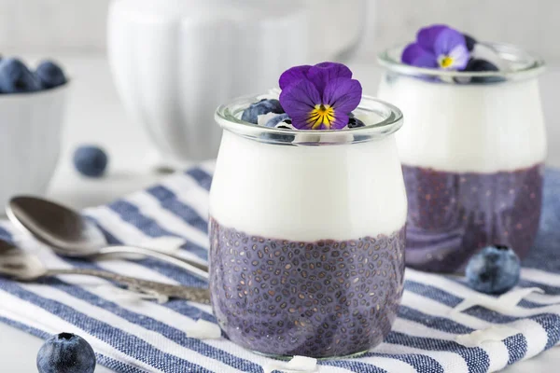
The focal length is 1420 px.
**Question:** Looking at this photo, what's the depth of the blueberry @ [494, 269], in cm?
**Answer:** 55.6

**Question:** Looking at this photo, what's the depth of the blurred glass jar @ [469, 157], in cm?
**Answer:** 56.1

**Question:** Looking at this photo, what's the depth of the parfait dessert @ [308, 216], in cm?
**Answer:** 47.6

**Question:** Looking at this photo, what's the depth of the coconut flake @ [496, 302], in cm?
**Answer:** 54.4

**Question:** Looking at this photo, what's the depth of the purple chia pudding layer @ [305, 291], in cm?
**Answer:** 48.3

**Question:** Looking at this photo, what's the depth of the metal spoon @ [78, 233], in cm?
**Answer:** 60.3

